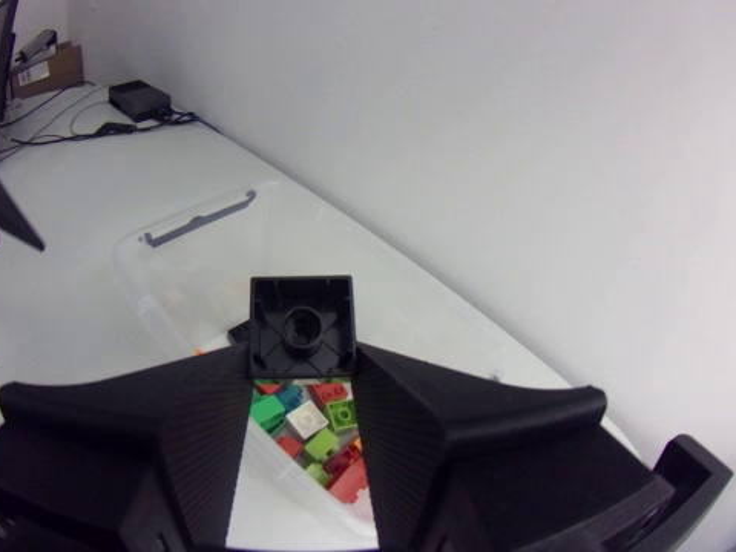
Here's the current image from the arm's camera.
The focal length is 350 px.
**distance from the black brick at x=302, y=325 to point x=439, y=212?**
46.6 centimetres

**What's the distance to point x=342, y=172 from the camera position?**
60.7 centimetres

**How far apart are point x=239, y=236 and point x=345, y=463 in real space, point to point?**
24.4 centimetres

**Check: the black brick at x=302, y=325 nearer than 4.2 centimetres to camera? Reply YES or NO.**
NO

